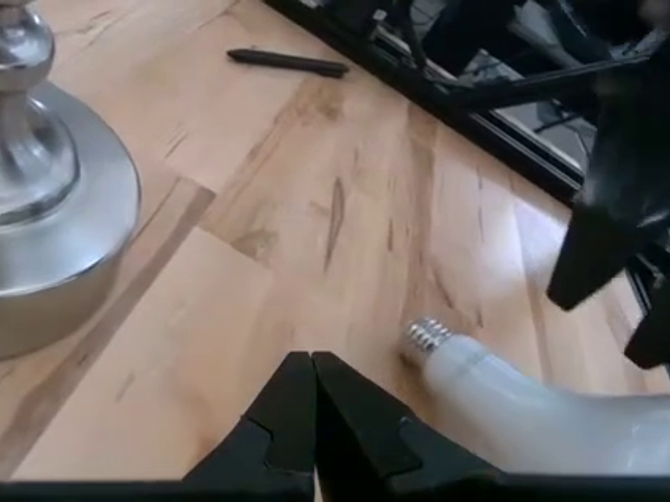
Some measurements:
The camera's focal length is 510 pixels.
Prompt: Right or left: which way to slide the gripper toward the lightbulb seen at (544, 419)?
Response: right

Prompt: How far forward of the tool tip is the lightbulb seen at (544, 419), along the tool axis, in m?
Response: 0.076

